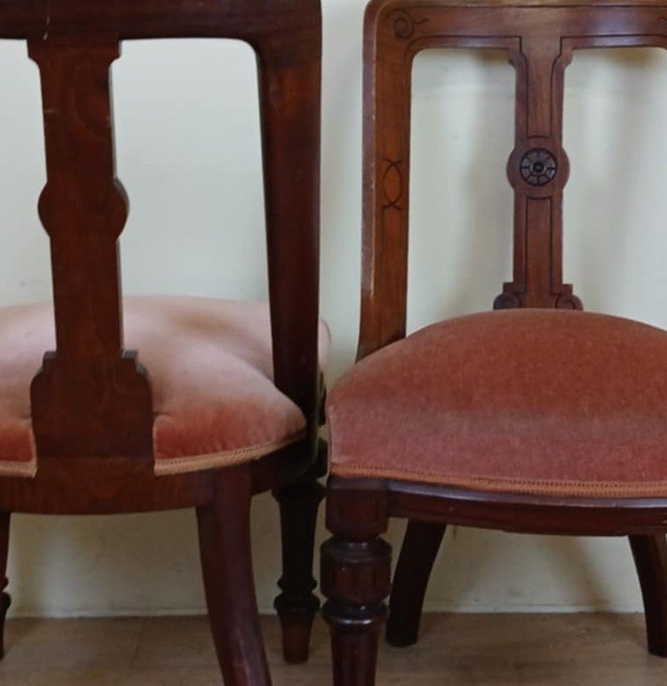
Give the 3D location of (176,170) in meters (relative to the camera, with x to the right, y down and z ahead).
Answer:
(-0.21, -0.24, 1.63)

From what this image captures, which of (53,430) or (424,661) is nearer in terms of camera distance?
(53,430)

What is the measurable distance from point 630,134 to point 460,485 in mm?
715

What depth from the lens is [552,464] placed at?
1.09m

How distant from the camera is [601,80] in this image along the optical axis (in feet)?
5.30

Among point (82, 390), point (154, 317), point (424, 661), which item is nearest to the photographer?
point (82, 390)

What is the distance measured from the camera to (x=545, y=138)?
58.0 inches

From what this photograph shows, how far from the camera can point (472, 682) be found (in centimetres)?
153

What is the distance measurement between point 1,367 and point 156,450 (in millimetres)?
195

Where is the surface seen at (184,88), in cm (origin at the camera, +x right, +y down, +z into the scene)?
(-20, -34, 161)

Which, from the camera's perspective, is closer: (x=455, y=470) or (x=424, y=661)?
(x=455, y=470)

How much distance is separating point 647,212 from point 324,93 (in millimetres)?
474

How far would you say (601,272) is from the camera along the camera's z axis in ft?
5.48

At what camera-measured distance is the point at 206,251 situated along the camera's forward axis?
1.66 meters

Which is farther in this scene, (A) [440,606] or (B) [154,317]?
(A) [440,606]

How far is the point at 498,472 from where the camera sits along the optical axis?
3.63 feet

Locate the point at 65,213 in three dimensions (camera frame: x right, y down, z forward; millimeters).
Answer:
(-224, -108, 999)

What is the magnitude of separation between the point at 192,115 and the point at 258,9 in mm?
667

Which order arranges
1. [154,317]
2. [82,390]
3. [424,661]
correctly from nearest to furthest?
1. [82,390]
2. [154,317]
3. [424,661]

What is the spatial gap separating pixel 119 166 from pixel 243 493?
0.66m

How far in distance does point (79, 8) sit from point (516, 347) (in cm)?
51

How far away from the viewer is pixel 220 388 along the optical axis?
3.61 feet

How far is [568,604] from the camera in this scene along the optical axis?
1752mm
